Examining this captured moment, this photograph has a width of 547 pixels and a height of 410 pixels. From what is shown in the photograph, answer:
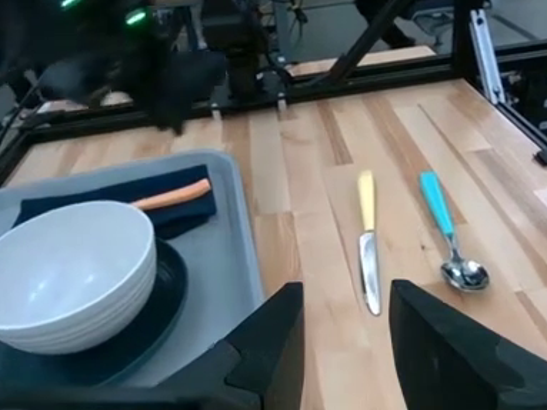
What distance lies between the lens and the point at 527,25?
10.198 ft

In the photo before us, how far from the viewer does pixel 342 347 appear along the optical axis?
365 mm

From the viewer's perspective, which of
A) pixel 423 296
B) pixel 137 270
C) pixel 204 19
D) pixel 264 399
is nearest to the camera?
pixel 264 399

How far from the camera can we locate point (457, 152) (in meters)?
0.578

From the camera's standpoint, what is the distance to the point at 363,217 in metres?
0.496

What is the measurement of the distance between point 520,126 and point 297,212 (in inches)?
13.40

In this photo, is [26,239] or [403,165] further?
[403,165]

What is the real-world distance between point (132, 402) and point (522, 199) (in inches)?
20.81

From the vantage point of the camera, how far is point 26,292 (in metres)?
0.406

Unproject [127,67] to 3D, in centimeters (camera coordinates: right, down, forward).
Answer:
(-12.7, -12.0, 42.0)

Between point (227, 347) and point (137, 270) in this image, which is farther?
point (137, 270)

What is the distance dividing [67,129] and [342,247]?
537 millimetres

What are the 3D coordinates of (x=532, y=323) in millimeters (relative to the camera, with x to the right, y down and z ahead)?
(209, 96, 354)

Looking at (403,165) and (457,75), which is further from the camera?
(457,75)

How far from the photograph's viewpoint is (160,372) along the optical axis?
0.371 meters

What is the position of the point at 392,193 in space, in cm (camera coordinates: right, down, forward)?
(13.8, -1.3, 52.6)

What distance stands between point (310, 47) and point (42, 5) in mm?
2931

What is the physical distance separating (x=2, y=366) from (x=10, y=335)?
0.271ft

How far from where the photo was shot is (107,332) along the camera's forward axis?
36.0 cm

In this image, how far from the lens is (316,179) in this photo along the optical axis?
1.888 ft

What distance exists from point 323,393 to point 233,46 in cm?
54.8

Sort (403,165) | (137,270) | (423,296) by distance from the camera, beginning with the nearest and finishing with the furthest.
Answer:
1. (423,296)
2. (137,270)
3. (403,165)

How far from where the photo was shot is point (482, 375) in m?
0.060
